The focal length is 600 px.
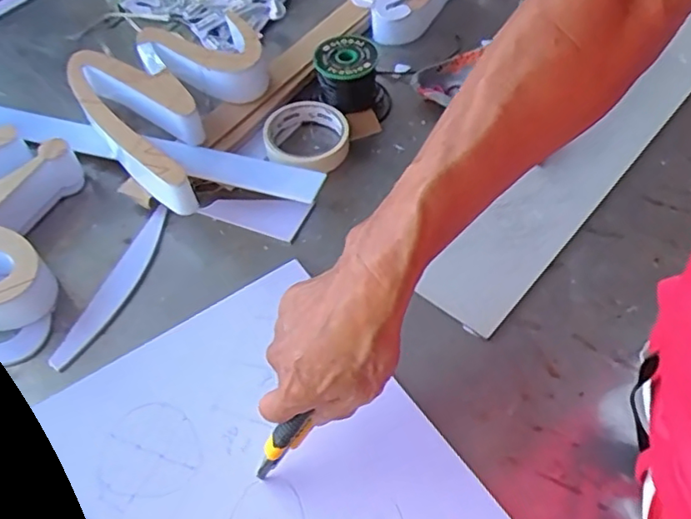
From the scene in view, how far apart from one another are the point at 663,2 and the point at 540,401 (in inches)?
11.48

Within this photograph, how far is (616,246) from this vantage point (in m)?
0.56

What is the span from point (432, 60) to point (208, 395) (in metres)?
0.49

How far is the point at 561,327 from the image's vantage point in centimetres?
51.0

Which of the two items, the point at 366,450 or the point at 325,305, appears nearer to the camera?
the point at 325,305

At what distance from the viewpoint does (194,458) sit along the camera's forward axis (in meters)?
0.46

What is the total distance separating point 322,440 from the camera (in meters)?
0.46

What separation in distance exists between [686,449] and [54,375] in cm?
46.5

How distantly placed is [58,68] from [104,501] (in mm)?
558

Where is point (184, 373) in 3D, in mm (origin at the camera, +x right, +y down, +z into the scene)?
(-132, 94, 496)

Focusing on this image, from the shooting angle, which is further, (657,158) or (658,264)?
(657,158)

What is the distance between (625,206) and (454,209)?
0.32 meters

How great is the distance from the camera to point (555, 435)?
45.9cm

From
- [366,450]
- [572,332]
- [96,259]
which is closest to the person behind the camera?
[366,450]

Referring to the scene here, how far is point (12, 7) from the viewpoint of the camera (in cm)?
81.8

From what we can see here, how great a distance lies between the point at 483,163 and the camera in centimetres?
33.9

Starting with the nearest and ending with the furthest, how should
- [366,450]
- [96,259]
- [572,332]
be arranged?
[366,450] → [572,332] → [96,259]

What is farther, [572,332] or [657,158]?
[657,158]

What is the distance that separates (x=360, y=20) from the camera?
759 millimetres

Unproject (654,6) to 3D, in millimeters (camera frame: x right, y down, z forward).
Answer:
(167, -136, 324)

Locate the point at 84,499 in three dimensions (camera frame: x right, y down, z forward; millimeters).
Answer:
(-193, 177, 446)

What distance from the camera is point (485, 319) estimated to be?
0.51 m

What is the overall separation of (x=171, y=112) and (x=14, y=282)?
221 millimetres
